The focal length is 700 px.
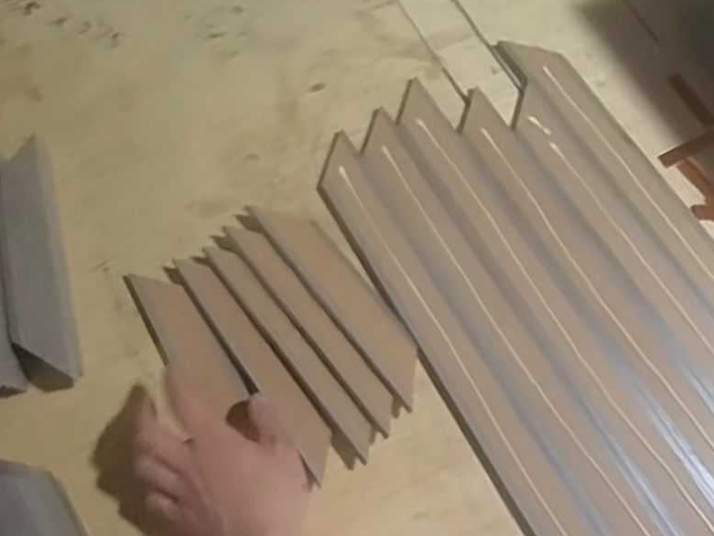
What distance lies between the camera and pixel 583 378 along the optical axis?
57.2 centimetres

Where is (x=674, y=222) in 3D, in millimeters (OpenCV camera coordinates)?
(280, -39, 632)

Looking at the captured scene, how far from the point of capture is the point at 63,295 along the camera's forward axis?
574 mm

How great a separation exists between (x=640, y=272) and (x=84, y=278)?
0.487 m

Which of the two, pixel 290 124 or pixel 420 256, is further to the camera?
pixel 290 124

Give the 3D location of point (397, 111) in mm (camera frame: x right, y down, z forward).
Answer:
(38, -149, 683)

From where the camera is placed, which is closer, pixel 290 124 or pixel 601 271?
pixel 601 271

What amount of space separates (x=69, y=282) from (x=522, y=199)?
0.412 m

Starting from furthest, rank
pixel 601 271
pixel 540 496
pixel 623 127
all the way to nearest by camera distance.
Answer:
1. pixel 623 127
2. pixel 601 271
3. pixel 540 496

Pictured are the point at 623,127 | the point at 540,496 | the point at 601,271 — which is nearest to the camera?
the point at 540,496

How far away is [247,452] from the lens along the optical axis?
1.592 feet

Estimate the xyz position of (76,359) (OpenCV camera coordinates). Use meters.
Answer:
(-0.224, 0.075, 0.555)

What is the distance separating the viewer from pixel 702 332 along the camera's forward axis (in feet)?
1.928

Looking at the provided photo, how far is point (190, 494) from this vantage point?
0.481 meters

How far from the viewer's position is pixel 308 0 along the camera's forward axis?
725mm

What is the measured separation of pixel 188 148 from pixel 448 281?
0.916ft

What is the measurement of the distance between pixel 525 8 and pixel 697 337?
37.0 cm

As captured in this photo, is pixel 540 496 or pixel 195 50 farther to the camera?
pixel 195 50

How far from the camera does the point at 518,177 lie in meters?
0.649

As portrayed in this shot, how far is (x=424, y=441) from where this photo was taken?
1.835 ft

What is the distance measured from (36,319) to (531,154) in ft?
1.494

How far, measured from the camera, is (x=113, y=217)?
2.137 feet

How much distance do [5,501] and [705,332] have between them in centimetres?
55.9
